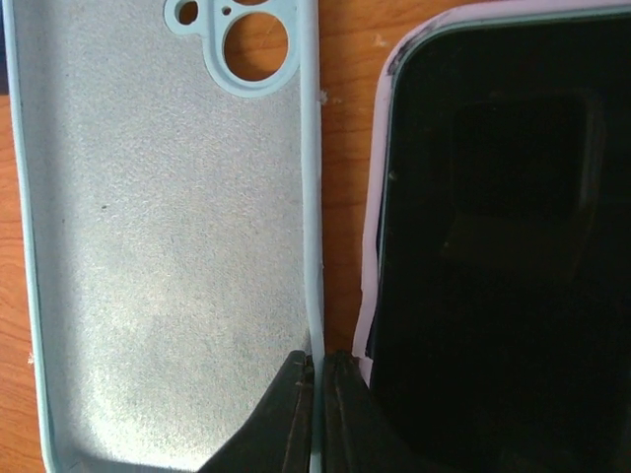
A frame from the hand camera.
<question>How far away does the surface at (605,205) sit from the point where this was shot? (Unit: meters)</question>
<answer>About 0.069 m.</answer>
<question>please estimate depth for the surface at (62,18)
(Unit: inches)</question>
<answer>About 4.5 in.</answer>
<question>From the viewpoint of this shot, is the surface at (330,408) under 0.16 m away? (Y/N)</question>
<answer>Y.</answer>
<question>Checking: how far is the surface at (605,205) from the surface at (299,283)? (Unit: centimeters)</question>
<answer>About 6.6 cm.</answer>
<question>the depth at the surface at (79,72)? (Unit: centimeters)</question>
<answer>About 11.6 cm.</answer>
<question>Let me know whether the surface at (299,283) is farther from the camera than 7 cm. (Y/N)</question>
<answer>Y.</answer>
